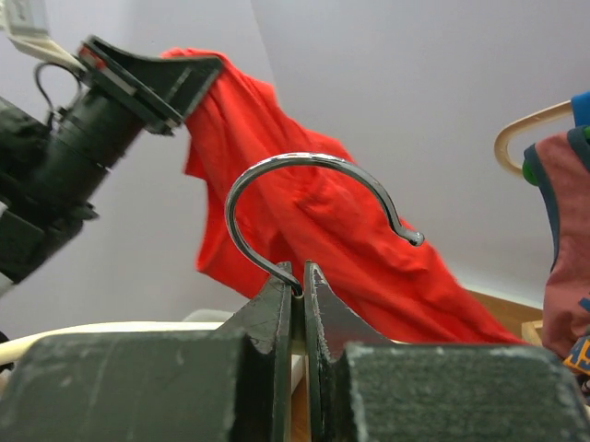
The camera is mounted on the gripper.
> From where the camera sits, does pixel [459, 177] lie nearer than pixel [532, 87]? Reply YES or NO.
NO
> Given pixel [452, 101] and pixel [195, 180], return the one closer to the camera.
pixel [452, 101]
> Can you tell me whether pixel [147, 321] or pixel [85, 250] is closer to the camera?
pixel [85, 250]
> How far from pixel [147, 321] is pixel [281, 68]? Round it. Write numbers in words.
seventy-three centimetres
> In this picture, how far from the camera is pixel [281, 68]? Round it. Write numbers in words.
ninety-six centimetres
